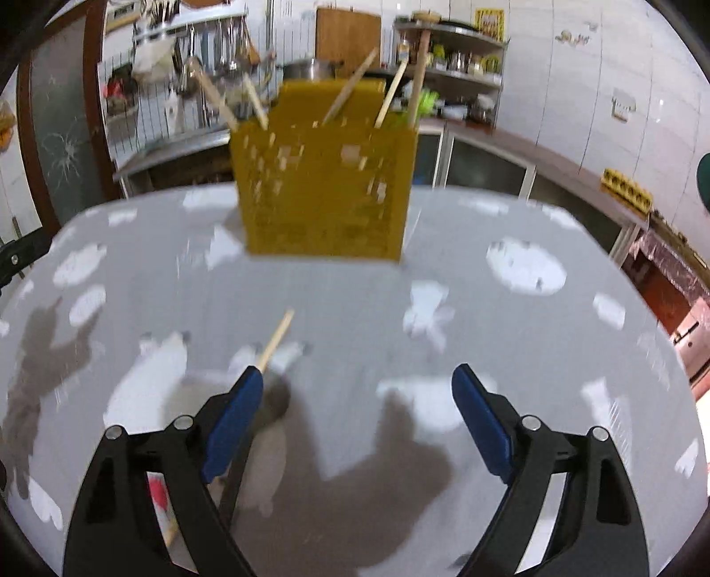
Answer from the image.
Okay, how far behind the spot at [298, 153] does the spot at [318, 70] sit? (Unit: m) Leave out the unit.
0.70
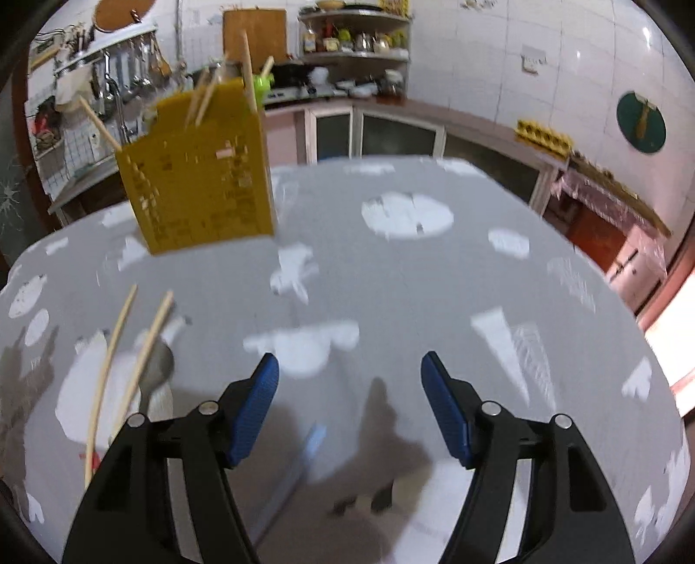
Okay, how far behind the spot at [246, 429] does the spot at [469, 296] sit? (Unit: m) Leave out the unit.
0.14
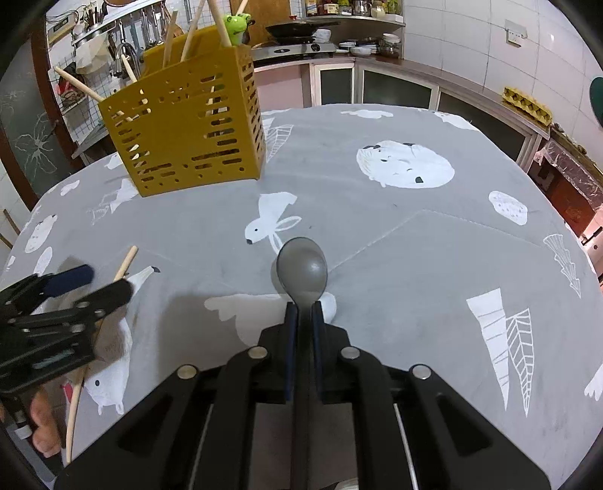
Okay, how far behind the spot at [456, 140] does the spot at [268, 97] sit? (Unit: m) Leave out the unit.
0.74
